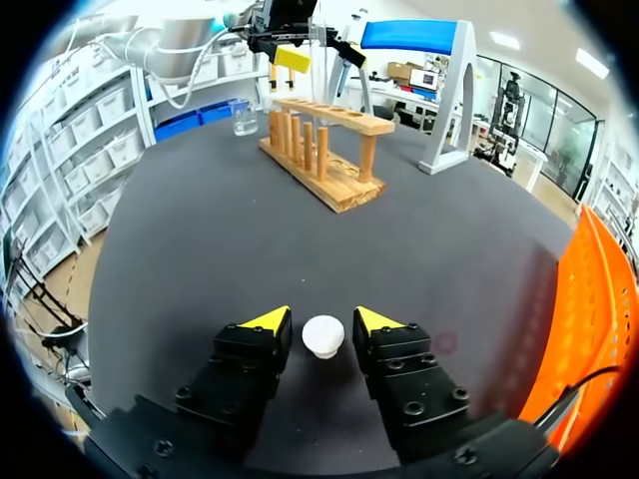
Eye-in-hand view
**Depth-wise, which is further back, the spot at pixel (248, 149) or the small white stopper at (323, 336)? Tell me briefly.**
The spot at pixel (248, 149) is the more distant one.

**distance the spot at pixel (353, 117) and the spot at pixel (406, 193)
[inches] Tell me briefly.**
~4.4 inches

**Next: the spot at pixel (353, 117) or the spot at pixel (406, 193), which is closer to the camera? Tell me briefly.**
The spot at pixel (353, 117) is closer to the camera.

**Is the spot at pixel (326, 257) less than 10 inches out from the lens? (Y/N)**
Y

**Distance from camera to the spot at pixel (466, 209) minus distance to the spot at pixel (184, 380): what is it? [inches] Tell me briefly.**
Estimated 5.1 inches.

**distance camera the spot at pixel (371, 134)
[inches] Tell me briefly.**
Maybe 6.6 inches.

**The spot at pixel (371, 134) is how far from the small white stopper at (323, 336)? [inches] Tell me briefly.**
It comes to 6.3 inches.

